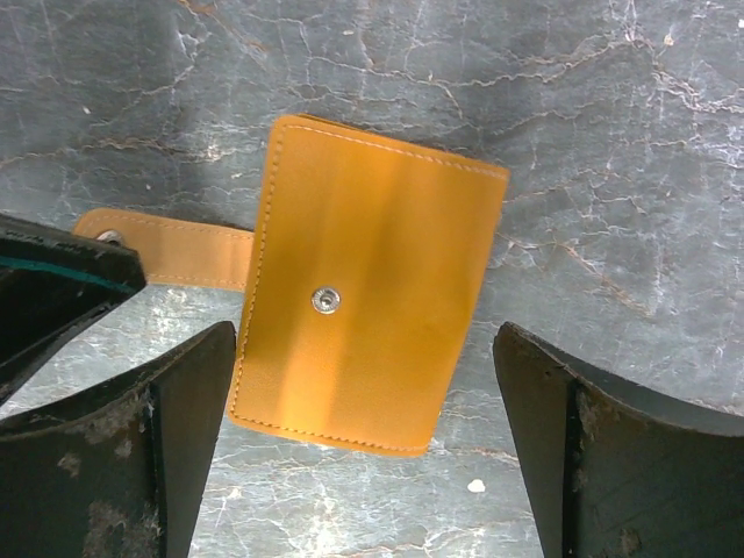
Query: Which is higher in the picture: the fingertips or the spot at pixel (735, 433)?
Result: the fingertips
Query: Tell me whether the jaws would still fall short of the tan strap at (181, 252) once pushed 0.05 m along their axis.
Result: no
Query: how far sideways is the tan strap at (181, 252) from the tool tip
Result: 0.060 m left
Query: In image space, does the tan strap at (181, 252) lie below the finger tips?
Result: no
